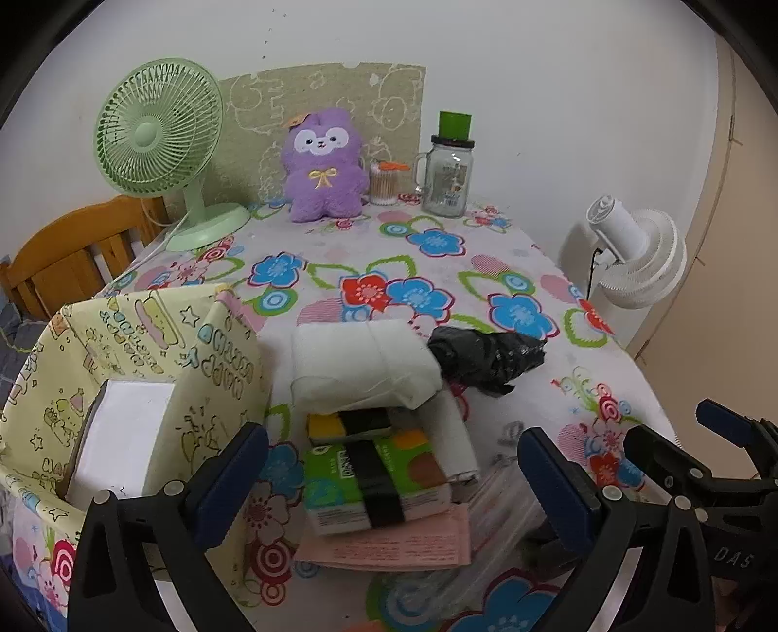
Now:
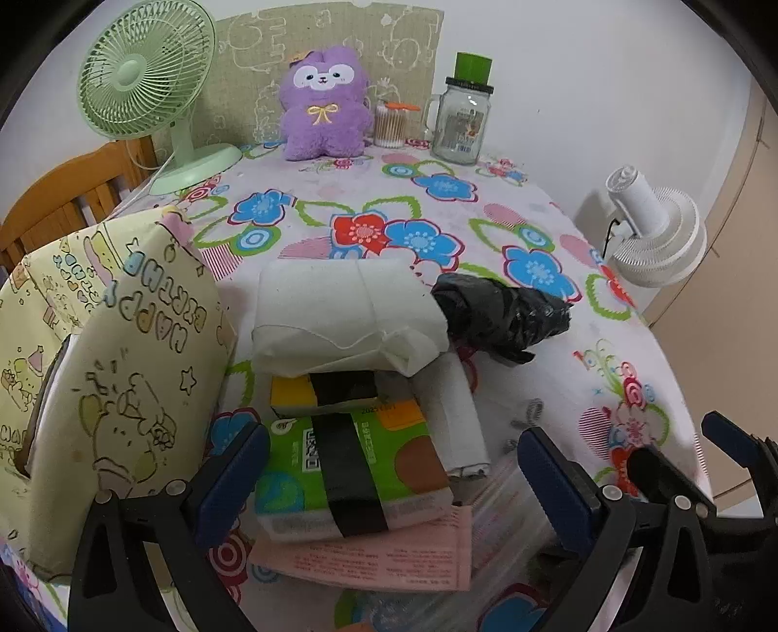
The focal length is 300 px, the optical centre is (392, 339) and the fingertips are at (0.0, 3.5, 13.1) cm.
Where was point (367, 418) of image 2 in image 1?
[385, 442]
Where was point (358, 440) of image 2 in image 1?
[379, 457]
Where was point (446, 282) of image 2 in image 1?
[438, 335]
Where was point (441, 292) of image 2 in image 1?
[434, 344]
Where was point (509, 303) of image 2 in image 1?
[489, 347]
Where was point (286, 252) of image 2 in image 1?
[304, 312]
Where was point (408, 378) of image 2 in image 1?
[413, 411]
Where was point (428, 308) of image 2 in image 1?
[425, 358]
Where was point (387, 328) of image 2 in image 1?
[395, 375]
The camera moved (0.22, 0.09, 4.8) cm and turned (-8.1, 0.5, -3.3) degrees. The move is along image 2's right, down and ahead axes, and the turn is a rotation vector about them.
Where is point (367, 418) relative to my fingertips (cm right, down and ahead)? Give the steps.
Same point in image 1: (385, 442)
Lens distortion: too large to triangulate
Estimated depth ≈ 12.7 cm
Right of the camera = (x - centre x) × depth / focal length = (367 - 392) × 12.7 / 300 = -1.1 cm
Down from the camera = (y - centre y) × depth / focal length = (418 - 339) × 12.7 / 300 = 3.3 cm
Offset = (right, down, depth) - fingertips = (-1.1, 3.3, 12.7) - (0.0, 3.5, 13.1) = (-1.1, -0.2, -0.4) cm
Would the fingertips close on that exact spot? yes
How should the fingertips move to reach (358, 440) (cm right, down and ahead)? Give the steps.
Same point in image 1: (379, 457)
Lens distortion: too large to triangulate
Estimated depth ≈ 11.5 cm
Right of the camera ≈ -1.4 cm
Down from the camera ≈ 4.1 cm
Offset = (right, down, depth) - fingertips = (-1.4, 4.1, 11.5) - (0.0, 3.5, 13.1) = (-1.4, 0.6, -1.6) cm
Would the fingertips close on that exact spot? yes
